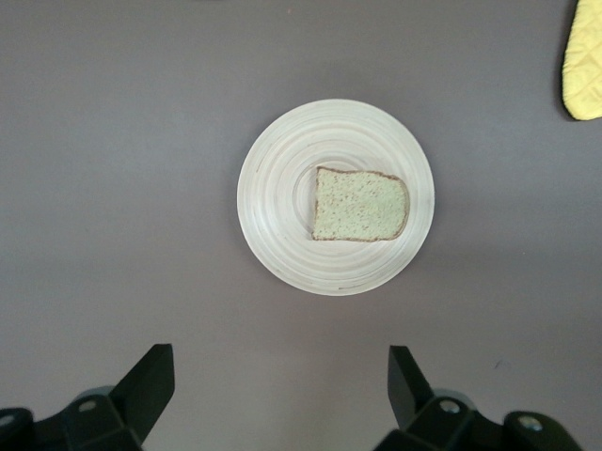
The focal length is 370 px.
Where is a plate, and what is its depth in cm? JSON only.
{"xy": [345, 135], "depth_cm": 56.3}
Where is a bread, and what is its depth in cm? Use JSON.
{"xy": [362, 206], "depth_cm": 56.7}
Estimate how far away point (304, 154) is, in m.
0.57
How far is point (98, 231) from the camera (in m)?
0.61
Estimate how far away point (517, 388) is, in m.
0.64
